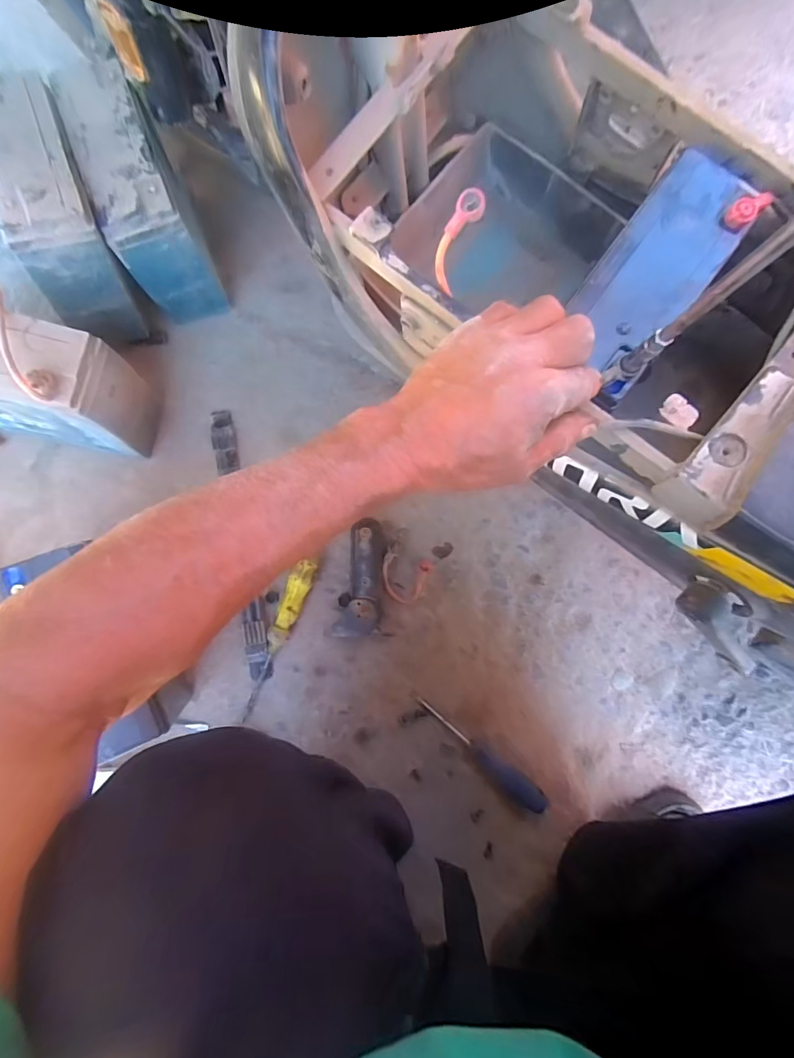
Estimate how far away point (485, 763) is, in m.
0.502
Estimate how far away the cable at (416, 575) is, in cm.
53.7
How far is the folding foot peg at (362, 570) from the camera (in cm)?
53.0
